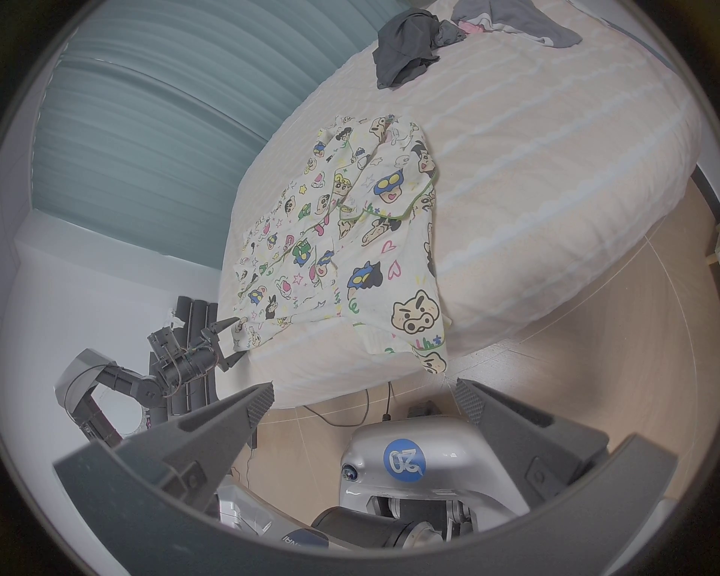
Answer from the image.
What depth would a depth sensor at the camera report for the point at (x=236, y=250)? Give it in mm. 714mm
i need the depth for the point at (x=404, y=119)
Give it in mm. 256mm
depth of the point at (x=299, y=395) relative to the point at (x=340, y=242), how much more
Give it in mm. 50mm
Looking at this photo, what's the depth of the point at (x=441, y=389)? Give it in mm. 535mm
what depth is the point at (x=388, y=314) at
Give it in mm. 208mm
